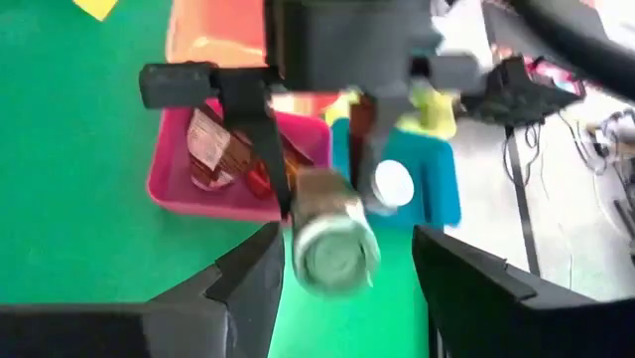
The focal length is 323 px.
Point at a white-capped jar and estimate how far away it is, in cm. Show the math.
Position in the image: (394, 183)
Edges: (387, 214), (397, 161)
Apparent size = √((397 - 387)² + (214 - 161)²) = 54 px
Physical size ≈ 6.0 cm
Distance from the camera = focal length × physical size / apparent size = 323 × 6.0 / 54 = 35.9 cm
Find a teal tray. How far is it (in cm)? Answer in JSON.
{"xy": [443, 189], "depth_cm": 45.8}
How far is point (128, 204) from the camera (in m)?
0.343
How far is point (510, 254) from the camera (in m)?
1.682
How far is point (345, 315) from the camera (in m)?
0.388
